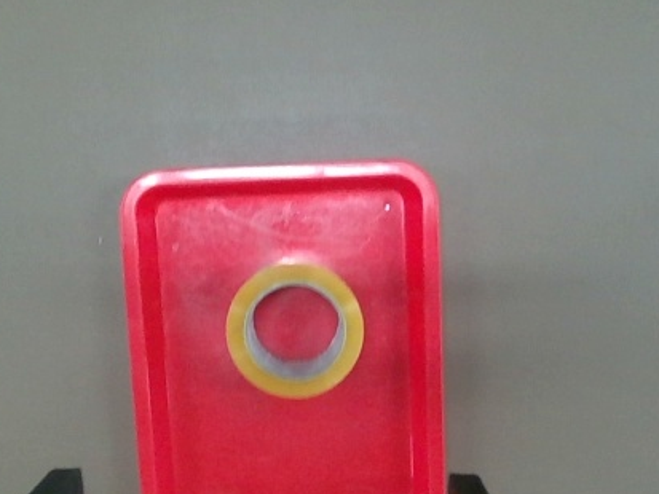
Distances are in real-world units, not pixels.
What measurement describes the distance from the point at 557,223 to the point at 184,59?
35.7 centimetres

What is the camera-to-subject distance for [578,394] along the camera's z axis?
0.564m

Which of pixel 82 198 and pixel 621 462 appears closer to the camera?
pixel 82 198

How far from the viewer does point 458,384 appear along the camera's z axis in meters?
0.559

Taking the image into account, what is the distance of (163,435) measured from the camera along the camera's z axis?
1.756 ft

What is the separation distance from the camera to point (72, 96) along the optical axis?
20.82 inches

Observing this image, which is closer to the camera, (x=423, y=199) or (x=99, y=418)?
(x=423, y=199)

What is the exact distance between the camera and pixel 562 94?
546 millimetres

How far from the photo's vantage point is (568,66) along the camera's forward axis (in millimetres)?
544

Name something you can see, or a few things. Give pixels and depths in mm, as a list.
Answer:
- tray (181, 469): 552 mm

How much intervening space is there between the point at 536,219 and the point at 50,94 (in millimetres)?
439

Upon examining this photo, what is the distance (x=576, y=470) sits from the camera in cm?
56.9

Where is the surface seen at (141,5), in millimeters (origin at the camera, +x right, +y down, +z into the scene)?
(-161, -206, 526)

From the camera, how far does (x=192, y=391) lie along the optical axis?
0.548 m

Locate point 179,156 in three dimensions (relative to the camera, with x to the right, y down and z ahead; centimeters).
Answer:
(-13.0, -7.8, 53.6)

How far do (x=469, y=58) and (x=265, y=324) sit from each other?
11.50 inches

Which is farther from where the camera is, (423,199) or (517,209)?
(517,209)

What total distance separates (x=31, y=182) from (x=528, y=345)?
18.31 inches
